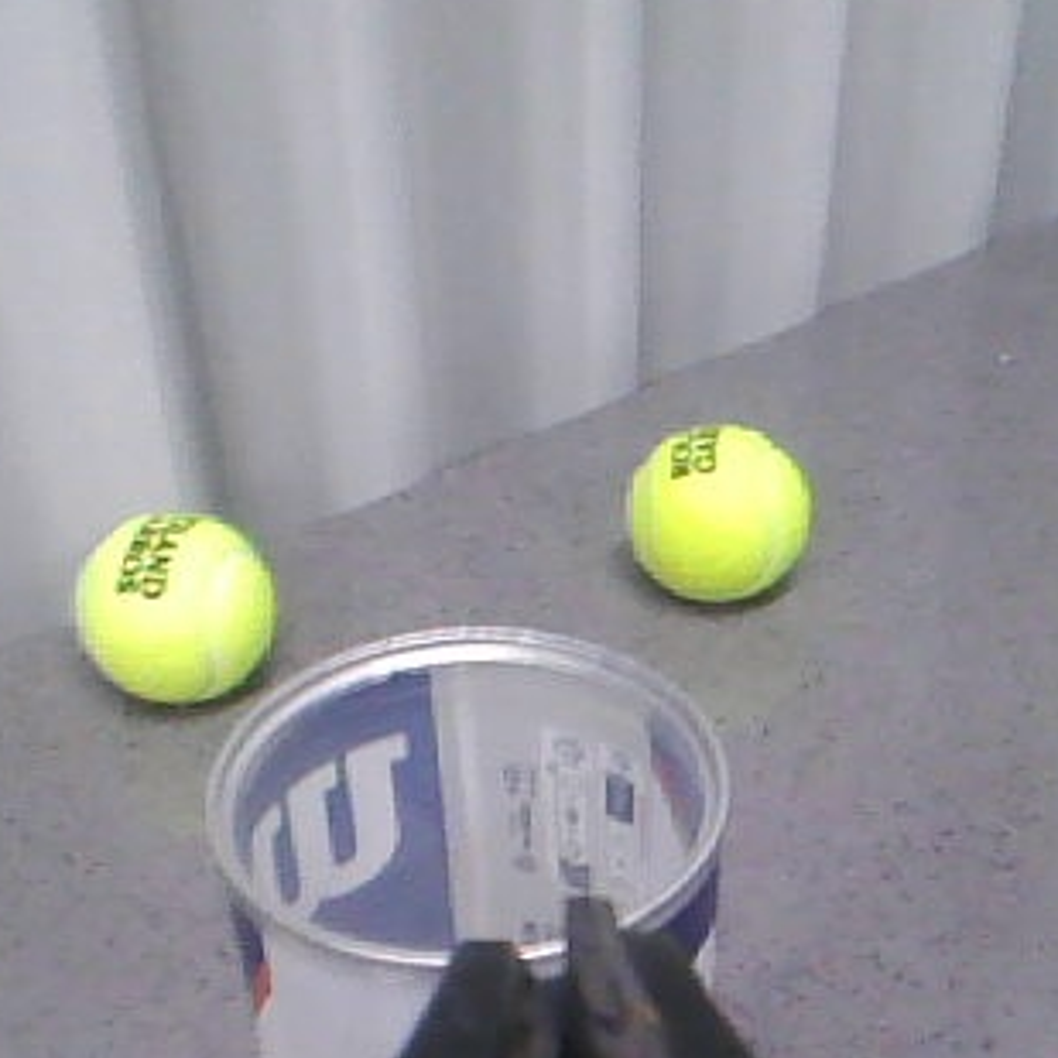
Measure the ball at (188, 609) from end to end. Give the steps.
Real span: about 6.6 cm
Edge pixels: (77, 609), (275, 609)
Apparent span = 275 - 77 = 198 px
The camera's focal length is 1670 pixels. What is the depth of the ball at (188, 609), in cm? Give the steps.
Depth = focal length * real span / apparent span = 1670 * 6.6 / 198 = 55.7 cm
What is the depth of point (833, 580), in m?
0.646
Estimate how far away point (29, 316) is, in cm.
60.3
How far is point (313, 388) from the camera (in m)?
0.717
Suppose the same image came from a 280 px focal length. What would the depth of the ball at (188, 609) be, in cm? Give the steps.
Depth = focal length * real span / apparent span = 280 * 6.6 / 198 = 9.3 cm
